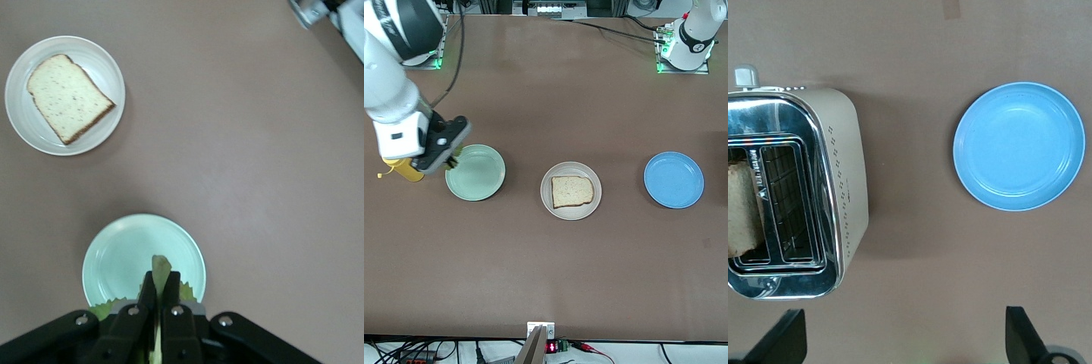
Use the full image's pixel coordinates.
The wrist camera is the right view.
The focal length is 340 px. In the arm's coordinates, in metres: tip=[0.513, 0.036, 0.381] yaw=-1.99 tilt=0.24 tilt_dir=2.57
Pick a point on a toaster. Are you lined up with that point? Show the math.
Toaster: at (839, 175)
Spot straight below the gripper: (931, 146)
Offset right in the picture ≈ -0.104 m
Offset up in the picture ≈ -0.002 m
Picture right, in the arm's axes = (cos(yaw), sin(yaw)) = (cos(-1.99), sin(-1.99)) = (-0.407, -0.913)
Picture up, in the arm's axes = (-sin(yaw), cos(yaw)) = (0.913, -0.407)
Move = offset right × picture right + offset up × picture up = -0.104 × (-0.407, -0.913) + (-0.002) × (0.913, -0.407) = (0.041, 0.096) m
Goal = tip + move = (0.513, 0.036) + (0.041, 0.096) = (0.554, 0.132) m
Length of the move = √(0.041² + 0.096²) = 0.104 m
Lined up (within 0.02 m)? 0.104 ≥ 0.02, so no
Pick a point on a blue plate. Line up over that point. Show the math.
Blue plate: at (1020, 146)
Spot straight below the gripper: (931, 146)
Offset right in the picture ≈ 0.138 m
Offset up in the picture ≈ 0.000 m
Picture right, in the arm's axes = (cos(yaw), sin(yaw)) = (cos(-1.99), sin(-1.99)) = (-0.407, -0.913)
Picture up, in the arm's axes = (-sin(yaw), cos(yaw)) = (0.913, -0.407)
Move = offset right × picture right + offset up × picture up = 0.138 × (-0.407, -0.913) + 0.000 × (0.913, -0.407) = (-0.056, -0.126) m
Goal = tip + move = (0.513, 0.036) + (-0.056, -0.126) = (0.457, -0.090) m
Length of the move = √((-0.056)² + (-0.126)²) = 0.138 m
Lined up already (within 0.02 m)? 0.138 ≥ 0.02, so no
